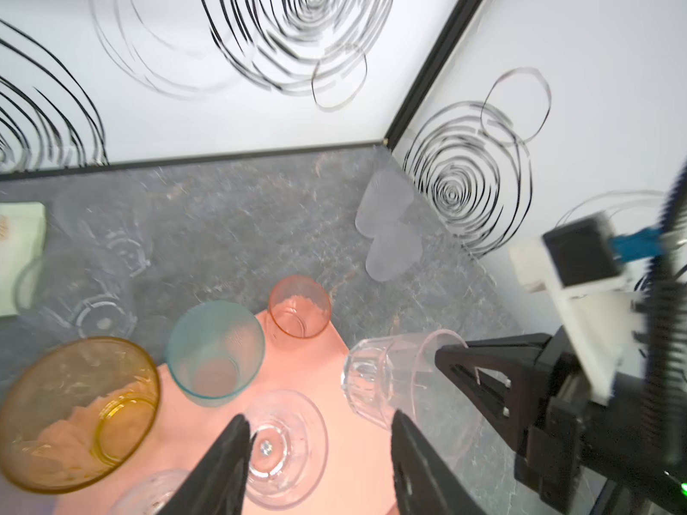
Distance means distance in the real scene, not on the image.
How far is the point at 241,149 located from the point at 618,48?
2.000 feet

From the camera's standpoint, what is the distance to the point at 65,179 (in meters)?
0.379

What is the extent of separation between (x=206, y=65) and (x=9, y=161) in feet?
0.985

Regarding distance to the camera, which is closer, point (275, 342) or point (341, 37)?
point (275, 342)

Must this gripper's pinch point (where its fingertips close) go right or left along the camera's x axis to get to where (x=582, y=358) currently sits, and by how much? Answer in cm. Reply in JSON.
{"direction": "right", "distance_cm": 13.9}

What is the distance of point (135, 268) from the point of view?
1.161 ft

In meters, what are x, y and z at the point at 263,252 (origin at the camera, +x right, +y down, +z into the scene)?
(-0.126, -0.007, 0.442)

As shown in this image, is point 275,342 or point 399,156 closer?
point 275,342

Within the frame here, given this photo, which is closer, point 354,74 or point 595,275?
point 595,275

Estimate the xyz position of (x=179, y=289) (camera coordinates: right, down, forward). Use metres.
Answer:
(-0.216, 0.040, 0.363)

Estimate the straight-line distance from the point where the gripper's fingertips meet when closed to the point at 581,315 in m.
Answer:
0.161

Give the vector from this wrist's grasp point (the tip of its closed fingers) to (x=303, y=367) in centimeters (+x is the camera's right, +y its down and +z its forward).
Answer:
(-4.5, 8.2, 27.8)

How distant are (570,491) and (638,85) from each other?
1.738 ft

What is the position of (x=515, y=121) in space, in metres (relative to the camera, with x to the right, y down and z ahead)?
(0.316, -0.236, 0.566)

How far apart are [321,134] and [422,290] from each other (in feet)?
1.256

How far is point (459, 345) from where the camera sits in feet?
0.809

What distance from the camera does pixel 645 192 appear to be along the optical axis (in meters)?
0.459

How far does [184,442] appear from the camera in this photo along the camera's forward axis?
0.931 ft

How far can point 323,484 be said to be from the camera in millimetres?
315

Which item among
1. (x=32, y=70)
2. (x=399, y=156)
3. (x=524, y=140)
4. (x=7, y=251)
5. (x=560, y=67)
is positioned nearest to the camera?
(x=7, y=251)

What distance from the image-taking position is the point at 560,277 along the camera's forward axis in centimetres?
17.3

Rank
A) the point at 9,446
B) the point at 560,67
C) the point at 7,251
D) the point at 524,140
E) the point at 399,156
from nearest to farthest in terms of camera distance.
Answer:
the point at 9,446 → the point at 7,251 → the point at 560,67 → the point at 524,140 → the point at 399,156

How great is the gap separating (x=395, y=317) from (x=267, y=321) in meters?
0.207

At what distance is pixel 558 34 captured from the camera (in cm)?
49.5

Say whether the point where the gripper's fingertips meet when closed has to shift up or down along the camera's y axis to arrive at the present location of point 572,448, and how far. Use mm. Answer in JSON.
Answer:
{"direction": "down", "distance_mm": 39}

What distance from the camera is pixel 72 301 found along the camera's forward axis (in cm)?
30.9

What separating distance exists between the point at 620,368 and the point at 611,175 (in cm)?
42.7
